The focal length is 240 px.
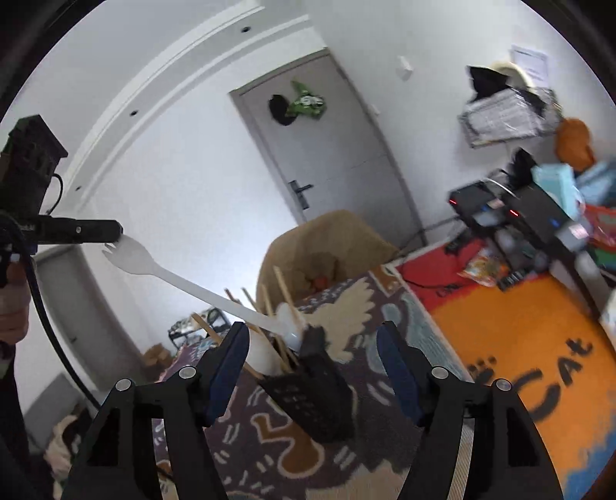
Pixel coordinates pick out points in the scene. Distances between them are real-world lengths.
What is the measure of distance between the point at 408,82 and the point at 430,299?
3.162 feet

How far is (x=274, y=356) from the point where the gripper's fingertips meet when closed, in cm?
9.1

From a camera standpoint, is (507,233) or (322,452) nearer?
(322,452)

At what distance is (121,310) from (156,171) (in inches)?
69.79

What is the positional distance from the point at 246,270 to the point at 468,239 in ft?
5.872

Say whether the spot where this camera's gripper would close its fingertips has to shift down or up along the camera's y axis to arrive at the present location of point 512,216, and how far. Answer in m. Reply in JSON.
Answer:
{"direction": "up", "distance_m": 0.096}

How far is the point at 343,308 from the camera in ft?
1.598

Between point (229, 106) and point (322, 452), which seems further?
point (229, 106)

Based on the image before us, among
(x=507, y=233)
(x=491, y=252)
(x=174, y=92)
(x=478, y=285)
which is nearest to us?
(x=507, y=233)

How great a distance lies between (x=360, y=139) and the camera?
154.6 centimetres

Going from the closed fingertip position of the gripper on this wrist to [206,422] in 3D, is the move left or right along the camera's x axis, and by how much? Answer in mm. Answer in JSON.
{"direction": "left", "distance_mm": 36}

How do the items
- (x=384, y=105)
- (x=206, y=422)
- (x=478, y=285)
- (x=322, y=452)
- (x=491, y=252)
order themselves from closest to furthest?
1. (x=206, y=422)
2. (x=322, y=452)
3. (x=478, y=285)
4. (x=491, y=252)
5. (x=384, y=105)

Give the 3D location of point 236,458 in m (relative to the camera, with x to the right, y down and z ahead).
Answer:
(-0.101, 0.259, 0.226)

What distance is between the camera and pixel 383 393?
9.66 inches

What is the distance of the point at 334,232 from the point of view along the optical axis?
756 mm

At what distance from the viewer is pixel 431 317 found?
32.3 centimetres

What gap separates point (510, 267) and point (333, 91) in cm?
174.2

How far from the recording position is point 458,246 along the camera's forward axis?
14.74 inches

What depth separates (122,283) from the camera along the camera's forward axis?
81.13 inches

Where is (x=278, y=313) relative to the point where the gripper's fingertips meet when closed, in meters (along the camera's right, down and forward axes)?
(-0.037, 0.016, 0.123)

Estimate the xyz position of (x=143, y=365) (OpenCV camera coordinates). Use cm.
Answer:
(-204.6, 122.2, 215.2)

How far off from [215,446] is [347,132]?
1827 millimetres

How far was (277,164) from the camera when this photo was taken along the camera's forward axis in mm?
1640

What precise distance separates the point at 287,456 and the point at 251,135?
186.8 cm

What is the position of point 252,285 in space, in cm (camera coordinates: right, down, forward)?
(-50.8, 17.6, 197.6)

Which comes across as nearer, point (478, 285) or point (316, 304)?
point (478, 285)

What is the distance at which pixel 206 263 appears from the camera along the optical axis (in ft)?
6.337
